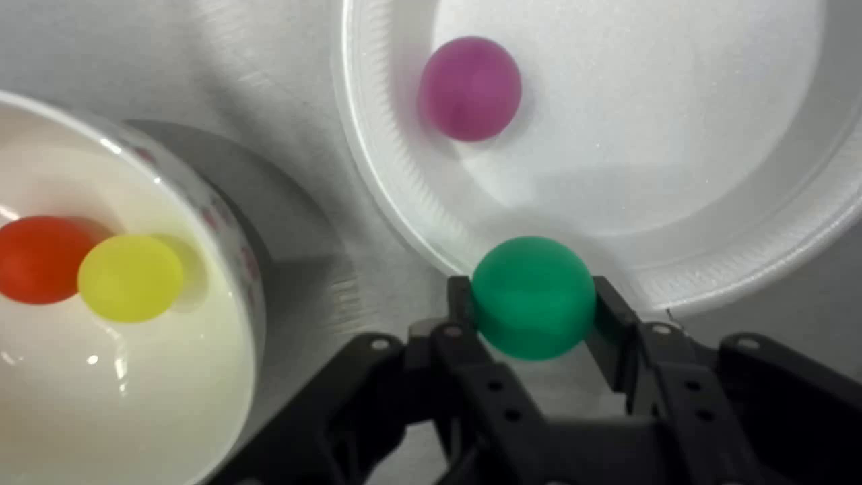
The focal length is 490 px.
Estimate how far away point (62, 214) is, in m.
0.230
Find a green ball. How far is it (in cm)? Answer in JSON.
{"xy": [532, 300], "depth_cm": 14.7}
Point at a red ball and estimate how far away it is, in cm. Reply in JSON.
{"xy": [41, 259], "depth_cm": 20.9}
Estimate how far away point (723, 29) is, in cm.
20.1
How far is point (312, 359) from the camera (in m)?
0.270
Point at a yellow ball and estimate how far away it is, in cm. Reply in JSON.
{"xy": [130, 277], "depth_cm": 21.1}
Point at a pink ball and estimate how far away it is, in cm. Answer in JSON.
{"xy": [470, 88], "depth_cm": 18.8}
